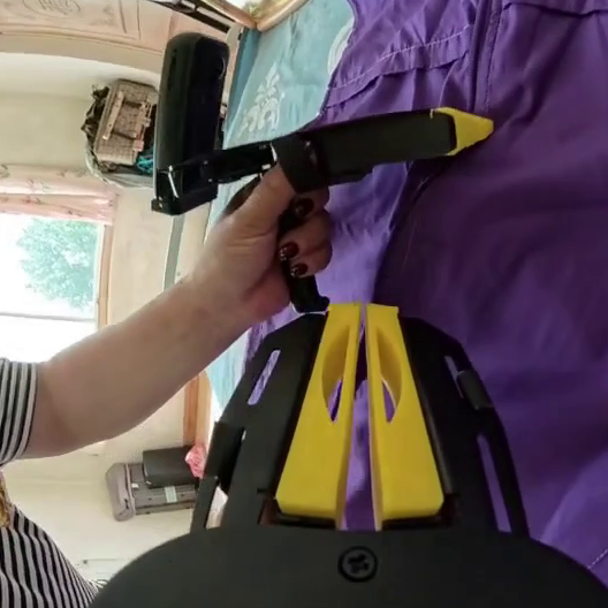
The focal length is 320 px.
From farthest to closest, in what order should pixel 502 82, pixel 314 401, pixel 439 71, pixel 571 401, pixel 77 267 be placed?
pixel 77 267 > pixel 439 71 > pixel 502 82 > pixel 571 401 > pixel 314 401

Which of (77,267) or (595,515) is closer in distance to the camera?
(595,515)

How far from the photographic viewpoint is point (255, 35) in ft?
2.35

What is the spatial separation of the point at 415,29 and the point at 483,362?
0.973 feet

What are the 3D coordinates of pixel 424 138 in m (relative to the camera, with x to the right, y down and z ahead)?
(0.061, -0.090, 0.152)

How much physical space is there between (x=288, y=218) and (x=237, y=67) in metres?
0.86

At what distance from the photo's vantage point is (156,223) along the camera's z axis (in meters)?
2.73

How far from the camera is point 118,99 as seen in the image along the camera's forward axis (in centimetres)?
163.1

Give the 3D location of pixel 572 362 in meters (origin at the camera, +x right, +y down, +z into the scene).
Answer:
(0.128, 0.028, 0.117)

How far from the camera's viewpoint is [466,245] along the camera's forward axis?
17.3 centimetres

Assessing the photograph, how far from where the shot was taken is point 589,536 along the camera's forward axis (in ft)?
0.29

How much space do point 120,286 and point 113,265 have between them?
8.07 inches

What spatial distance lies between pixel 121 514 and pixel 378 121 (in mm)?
4120

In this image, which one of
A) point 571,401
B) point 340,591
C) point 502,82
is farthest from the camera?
point 502,82

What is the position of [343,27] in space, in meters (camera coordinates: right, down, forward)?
(0.039, -0.407, 0.372)

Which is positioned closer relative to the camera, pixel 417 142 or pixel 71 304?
pixel 417 142

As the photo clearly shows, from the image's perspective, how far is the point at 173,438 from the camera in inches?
139.18

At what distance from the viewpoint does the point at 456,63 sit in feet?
0.60

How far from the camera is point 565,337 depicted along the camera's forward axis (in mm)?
122

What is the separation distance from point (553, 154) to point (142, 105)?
89.83 inches

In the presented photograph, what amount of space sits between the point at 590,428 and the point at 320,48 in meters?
0.58

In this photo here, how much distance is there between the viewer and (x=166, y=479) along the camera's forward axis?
3.13m

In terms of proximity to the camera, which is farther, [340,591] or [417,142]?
[417,142]
